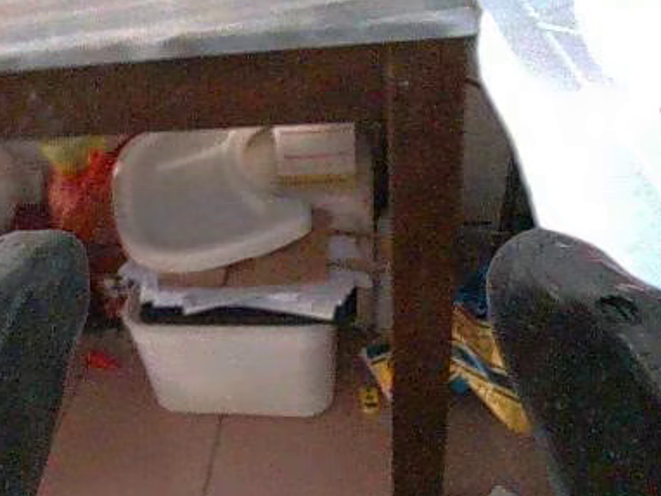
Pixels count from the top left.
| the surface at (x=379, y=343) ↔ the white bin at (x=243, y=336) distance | 0.235 m |
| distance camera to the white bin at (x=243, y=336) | 1.029 m |
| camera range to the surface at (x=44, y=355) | 0.078 m |
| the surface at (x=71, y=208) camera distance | 1.204 m |
